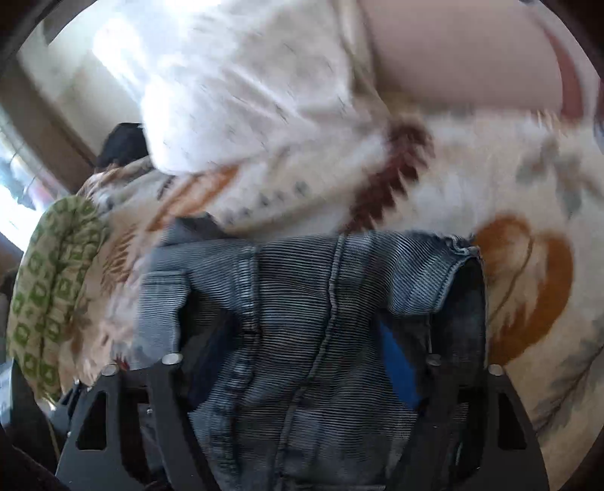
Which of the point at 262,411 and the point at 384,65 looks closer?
the point at 262,411

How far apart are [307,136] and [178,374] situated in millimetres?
256

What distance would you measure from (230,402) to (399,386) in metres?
0.076

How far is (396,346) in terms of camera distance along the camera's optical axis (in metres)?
0.075

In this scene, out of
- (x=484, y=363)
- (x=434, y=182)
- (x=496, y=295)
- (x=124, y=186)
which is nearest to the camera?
(x=484, y=363)

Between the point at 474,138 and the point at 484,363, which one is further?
the point at 474,138

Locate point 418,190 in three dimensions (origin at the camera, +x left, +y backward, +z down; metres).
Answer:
(-0.096, -0.166, -0.050)

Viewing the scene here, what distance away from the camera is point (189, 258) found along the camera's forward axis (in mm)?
121

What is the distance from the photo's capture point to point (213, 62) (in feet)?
0.661

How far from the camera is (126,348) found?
0.195 meters

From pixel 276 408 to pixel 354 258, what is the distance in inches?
3.08

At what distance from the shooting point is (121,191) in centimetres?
40.5

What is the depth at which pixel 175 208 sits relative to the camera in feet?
0.973

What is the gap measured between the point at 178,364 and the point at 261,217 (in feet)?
0.525

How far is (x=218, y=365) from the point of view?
81mm

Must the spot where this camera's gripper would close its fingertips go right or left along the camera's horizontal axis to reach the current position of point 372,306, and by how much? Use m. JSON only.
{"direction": "right", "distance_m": 0.031}

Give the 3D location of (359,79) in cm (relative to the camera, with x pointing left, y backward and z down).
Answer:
(-6.8, -20.4, -19.7)

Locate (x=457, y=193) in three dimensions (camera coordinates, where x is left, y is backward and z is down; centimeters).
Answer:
(-12.7, -15.1, -4.7)

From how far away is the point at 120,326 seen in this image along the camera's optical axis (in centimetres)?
21.7

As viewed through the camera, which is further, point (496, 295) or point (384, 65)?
point (384, 65)

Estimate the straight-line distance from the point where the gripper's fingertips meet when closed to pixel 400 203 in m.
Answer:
0.113

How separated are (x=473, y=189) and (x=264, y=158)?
233 mm

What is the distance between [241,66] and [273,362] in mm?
281

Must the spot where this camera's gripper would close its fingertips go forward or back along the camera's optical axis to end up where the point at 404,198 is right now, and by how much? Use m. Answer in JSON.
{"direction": "forward", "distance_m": 0.038}

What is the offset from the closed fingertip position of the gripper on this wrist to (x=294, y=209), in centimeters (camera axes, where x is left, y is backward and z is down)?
(0.6, -6.9, -7.4)

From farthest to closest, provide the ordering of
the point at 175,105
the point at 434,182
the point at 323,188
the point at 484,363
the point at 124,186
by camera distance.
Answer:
the point at 124,186
the point at 175,105
the point at 323,188
the point at 434,182
the point at 484,363

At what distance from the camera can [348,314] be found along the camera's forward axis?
0.095 meters
